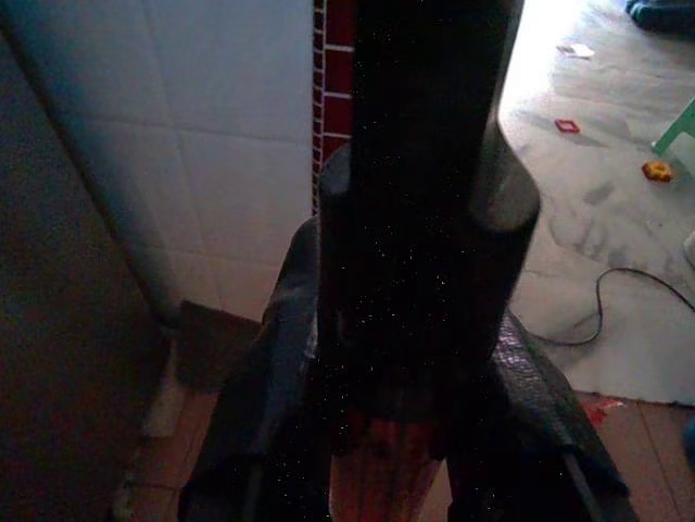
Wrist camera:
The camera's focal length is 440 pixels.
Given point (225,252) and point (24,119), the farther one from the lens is point (225,252).
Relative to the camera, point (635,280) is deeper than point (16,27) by 594 mm.
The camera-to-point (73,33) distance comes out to 482 mm.
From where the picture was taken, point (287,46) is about 449 mm away.
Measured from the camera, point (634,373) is 913 mm away.
